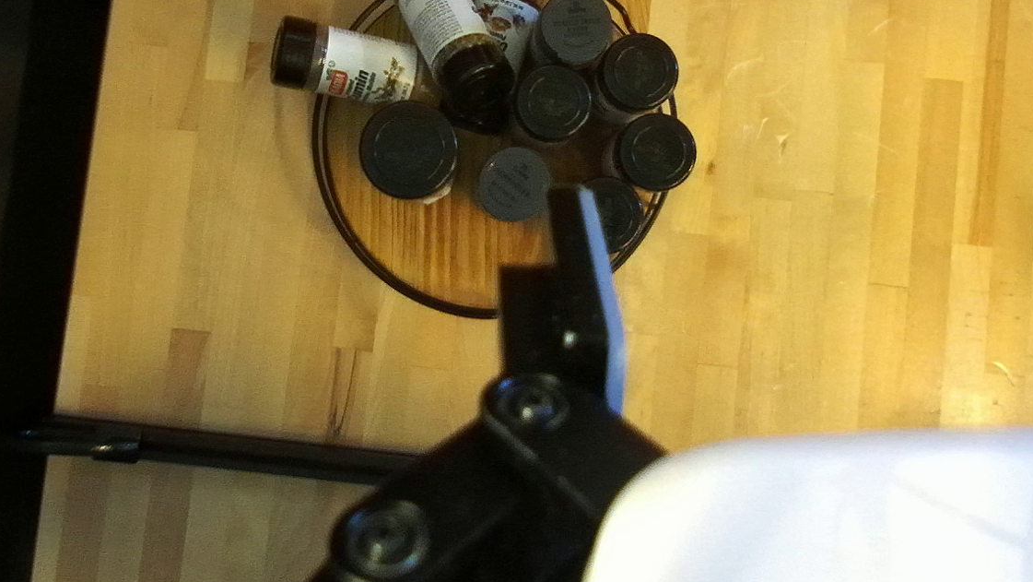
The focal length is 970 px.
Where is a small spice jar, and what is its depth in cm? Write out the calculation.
Location: (404, 144)
Opposite edges: (400, 199), (416, 101)
Span in pixels = √((416 − 400)² + (199 − 101)²) = 99 px
Real span ≈ 5.4 cm
Distance = focal length × real span / span in pixels = 970 × 5.4 / 99 = 52.9 cm
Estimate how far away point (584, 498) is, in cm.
9.3
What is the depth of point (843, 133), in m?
0.681
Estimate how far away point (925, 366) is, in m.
0.668
